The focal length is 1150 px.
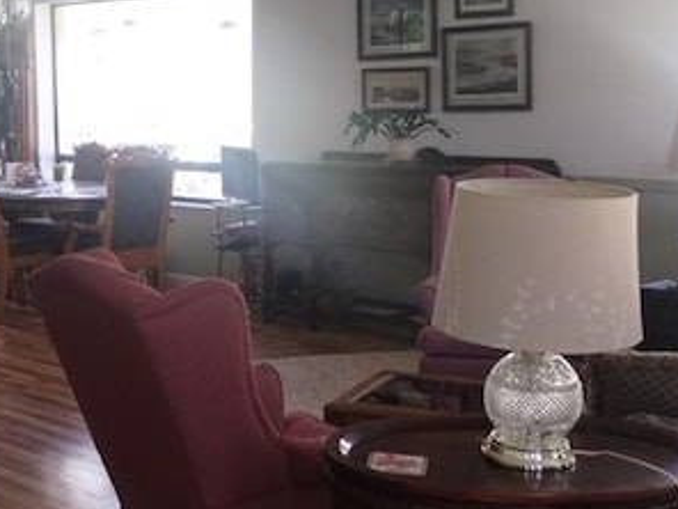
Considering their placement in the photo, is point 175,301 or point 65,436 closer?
point 175,301

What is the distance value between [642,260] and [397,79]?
5.60 ft

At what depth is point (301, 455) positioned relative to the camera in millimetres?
2507

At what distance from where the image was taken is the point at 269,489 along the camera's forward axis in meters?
2.51

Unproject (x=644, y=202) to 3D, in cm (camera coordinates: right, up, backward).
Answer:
(145, 25, -564)

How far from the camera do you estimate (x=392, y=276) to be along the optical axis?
672cm

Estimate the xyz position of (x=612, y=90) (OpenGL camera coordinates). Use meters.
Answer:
(1.31, 0.79, -5.69)

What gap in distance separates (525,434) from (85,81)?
7.27m

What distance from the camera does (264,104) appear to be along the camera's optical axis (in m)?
7.27

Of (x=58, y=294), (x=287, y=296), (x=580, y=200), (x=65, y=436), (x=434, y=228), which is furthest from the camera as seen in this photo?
(x=287, y=296)

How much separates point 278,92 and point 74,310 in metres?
4.96

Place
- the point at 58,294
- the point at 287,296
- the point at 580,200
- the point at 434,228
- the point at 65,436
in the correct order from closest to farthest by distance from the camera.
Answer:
the point at 580,200, the point at 58,294, the point at 65,436, the point at 434,228, the point at 287,296

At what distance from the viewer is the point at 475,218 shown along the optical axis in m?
1.98

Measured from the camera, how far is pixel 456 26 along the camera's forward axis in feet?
20.3

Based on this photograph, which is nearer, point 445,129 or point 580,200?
point 580,200

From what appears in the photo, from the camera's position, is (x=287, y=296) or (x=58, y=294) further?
(x=287, y=296)

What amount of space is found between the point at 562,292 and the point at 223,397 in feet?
2.57

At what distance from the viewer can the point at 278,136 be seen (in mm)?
7222

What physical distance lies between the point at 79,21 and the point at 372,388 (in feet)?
20.1

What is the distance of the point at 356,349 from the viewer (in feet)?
20.1

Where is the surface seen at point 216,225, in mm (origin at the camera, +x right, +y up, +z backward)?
(-816, 191, -7603)

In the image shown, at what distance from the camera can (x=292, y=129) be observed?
7.13 m

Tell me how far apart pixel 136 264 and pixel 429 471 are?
5079 mm
